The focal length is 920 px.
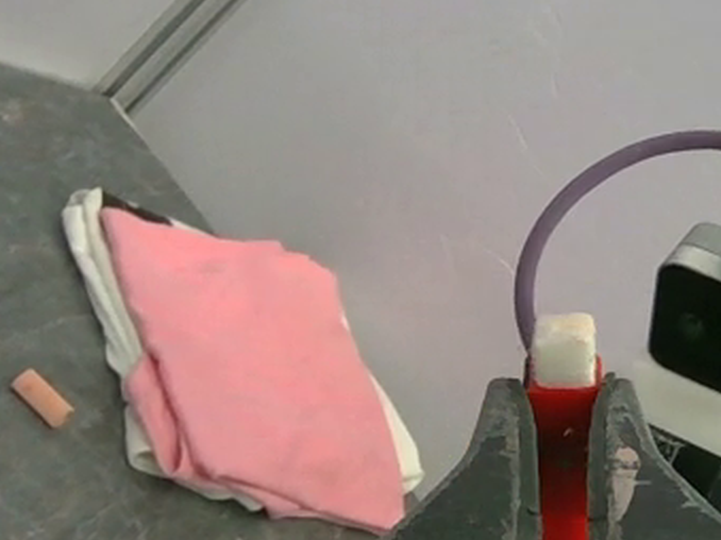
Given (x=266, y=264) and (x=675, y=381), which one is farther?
(x=266, y=264)

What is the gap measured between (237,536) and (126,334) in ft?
0.443

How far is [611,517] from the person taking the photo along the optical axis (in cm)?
8.6

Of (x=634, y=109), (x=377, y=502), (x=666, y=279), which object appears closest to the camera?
(x=666, y=279)

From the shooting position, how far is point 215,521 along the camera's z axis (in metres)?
0.538

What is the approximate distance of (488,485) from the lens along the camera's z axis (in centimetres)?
9.7

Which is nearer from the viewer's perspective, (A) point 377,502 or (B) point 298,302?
(A) point 377,502

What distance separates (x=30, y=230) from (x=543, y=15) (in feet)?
1.314

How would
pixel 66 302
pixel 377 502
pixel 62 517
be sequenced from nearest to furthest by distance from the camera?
1. pixel 62 517
2. pixel 66 302
3. pixel 377 502

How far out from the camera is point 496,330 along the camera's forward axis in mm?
742

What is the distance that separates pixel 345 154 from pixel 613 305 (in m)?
0.263

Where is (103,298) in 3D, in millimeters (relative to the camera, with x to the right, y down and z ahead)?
(-147, 18, 600)

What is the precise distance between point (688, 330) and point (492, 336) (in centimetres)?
50.0

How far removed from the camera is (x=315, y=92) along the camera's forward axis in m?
0.820

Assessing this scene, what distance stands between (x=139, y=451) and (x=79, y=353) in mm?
75

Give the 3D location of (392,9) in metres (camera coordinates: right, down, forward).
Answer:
(0.030, -0.218, 0.789)

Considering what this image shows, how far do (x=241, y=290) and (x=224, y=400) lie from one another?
121mm

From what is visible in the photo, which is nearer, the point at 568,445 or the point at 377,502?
the point at 568,445

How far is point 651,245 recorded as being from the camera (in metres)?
0.687

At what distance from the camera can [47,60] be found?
2.697 feet

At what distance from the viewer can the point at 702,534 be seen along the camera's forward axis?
0.262 feet

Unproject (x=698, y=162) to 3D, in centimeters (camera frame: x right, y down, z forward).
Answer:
(25.8, -8.3, 67.2)

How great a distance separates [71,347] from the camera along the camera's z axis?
56.3 centimetres
